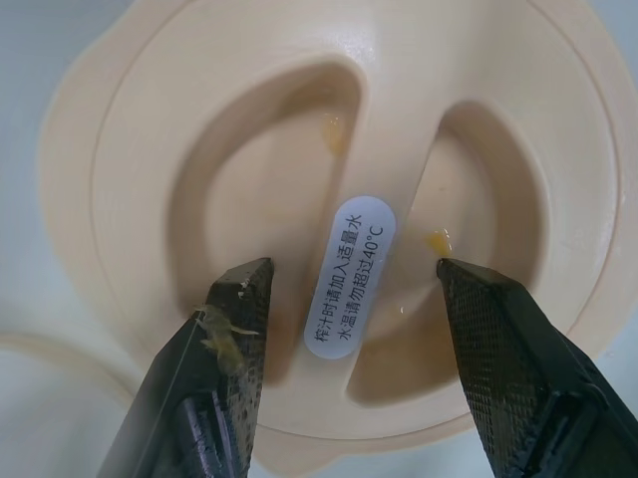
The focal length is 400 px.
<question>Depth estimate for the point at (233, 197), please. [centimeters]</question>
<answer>Approx. 10.1 centimeters.</answer>
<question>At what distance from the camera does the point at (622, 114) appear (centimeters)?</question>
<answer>Approx. 8.6 centimeters.</answer>
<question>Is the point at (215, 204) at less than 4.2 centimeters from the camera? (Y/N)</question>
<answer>N.</answer>
